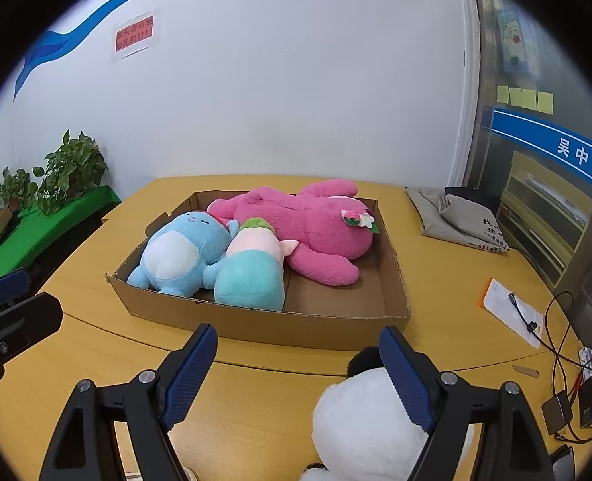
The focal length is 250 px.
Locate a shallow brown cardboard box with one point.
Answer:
(232,322)

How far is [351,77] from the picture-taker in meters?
0.729

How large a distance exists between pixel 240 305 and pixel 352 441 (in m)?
0.197

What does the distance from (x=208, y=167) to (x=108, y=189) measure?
64.0 centimetres

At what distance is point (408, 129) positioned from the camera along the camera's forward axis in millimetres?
805

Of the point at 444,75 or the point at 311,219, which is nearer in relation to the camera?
the point at 311,219

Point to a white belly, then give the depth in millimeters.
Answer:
(176, 258), 340 millimeters

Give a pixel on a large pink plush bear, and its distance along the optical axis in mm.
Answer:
(308, 226), 442 mm

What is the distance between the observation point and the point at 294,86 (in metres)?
0.767

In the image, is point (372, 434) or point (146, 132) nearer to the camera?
point (372, 434)

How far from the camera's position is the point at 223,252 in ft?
1.347

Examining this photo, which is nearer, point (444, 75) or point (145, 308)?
point (145, 308)

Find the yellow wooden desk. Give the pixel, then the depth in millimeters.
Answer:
(97, 342), 286 millimeters

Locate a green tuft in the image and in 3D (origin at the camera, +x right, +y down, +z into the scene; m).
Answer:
(257,223), at (-0.062, -0.028, 0.396)

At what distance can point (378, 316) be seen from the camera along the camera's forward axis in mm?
363

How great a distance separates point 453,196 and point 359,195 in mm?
338

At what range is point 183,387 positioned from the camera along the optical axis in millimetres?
71

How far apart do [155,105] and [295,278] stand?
0.965 m

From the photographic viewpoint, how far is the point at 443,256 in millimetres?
520

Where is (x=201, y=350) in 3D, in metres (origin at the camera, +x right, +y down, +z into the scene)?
(-0.041, 0.047, 0.092)

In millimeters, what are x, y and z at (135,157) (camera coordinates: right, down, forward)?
(-758, -410, 941)

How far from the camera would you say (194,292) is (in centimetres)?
36.1
